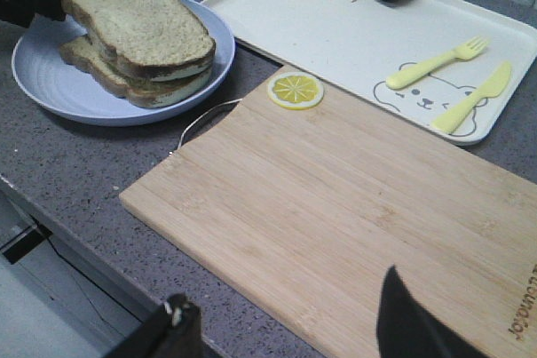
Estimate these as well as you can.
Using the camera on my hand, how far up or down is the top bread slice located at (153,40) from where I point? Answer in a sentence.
In the wrist view, the vertical jog that puts the tool tip in line with the top bread slice located at (153,40) is 0.069 m up.

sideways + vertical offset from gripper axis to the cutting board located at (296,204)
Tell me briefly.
The gripper should go 0.011 m right and 0.059 m down.

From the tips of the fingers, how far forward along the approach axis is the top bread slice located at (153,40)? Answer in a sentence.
Moving straight along its axis, the tool tip reaches the level of the top bread slice located at (153,40) after 0.357 m.

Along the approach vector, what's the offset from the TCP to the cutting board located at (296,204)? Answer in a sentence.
Counting only the direction the gripper points, the cutting board located at (296,204) is ahead of the jaw tips by 0.245 m.

